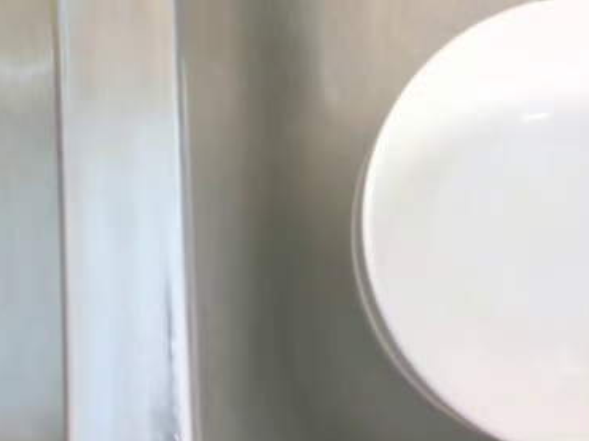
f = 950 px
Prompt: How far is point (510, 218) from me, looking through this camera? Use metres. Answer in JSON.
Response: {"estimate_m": 0.317}

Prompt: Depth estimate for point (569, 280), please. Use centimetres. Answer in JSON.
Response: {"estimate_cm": 31.5}

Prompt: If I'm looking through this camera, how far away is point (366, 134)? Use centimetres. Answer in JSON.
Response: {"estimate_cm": 43.0}

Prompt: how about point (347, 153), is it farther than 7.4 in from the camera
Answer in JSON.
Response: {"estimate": true}

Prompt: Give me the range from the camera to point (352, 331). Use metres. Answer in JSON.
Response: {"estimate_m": 0.432}

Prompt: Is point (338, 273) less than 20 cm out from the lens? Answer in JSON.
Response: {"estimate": false}

